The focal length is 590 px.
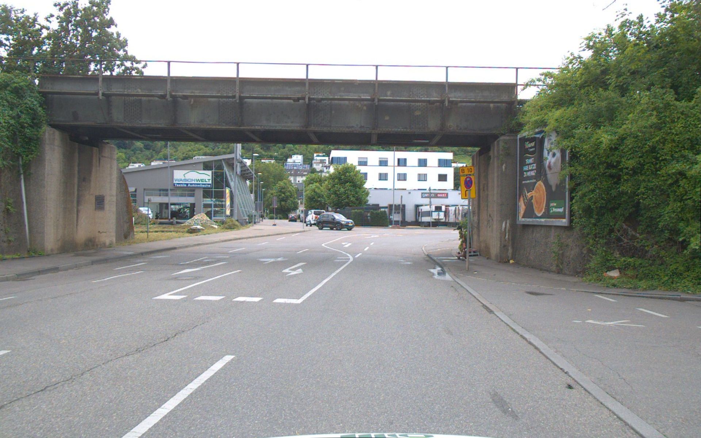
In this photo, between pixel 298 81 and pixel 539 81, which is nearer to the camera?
pixel 539 81

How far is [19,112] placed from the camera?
20.1 meters

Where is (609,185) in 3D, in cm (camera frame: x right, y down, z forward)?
(627, -70, 1459)

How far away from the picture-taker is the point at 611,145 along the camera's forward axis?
1426 centimetres

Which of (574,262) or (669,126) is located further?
(574,262)

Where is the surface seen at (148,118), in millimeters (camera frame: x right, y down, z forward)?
(-7608, -3396, 21592)

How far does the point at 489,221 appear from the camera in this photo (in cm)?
2248

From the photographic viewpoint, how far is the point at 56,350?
6782 millimetres

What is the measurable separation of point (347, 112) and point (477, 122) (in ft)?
15.4

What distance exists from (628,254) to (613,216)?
0.96 meters

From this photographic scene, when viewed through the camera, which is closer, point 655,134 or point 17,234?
point 655,134

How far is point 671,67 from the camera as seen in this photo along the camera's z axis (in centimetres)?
1539

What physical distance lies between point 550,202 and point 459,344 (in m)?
10.9

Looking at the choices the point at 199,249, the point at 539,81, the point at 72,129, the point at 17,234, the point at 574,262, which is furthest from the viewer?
the point at 199,249

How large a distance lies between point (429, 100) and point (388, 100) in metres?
1.47

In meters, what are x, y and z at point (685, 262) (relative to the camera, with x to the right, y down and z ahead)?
(7.36, 1.00, 13.19)

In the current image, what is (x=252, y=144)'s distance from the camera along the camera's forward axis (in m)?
25.7

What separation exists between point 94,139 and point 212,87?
732cm

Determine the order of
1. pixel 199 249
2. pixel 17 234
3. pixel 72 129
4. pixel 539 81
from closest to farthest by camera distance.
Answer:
1. pixel 539 81
2. pixel 17 234
3. pixel 72 129
4. pixel 199 249

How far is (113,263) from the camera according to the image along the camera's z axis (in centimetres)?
2133

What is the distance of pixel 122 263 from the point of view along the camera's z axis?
2130 cm

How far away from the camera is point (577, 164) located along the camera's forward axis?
15.0 meters

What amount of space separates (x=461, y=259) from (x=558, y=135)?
7.73 m
